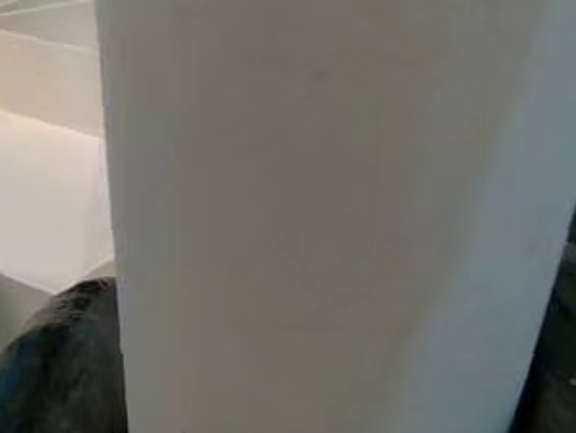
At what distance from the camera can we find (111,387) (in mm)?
62

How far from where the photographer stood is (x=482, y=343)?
59 millimetres

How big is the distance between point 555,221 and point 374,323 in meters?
0.015

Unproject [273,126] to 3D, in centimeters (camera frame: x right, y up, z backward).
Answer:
(-0.1, 0.6, -5.3)

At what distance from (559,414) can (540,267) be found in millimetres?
11

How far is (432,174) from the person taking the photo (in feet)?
0.175

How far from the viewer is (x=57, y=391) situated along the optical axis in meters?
0.059

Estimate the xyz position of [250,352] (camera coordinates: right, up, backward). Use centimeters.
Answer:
(-0.3, -1.0, -5.8)

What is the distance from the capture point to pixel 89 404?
0.060m

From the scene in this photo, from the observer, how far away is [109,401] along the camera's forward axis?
6.1 cm

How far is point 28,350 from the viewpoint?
6.4cm

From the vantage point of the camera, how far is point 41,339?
2.53 inches

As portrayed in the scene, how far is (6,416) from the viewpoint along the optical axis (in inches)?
2.29

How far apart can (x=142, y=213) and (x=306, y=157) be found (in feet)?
0.044

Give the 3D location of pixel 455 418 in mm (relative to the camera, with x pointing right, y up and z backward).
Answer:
(13, -15, -61)
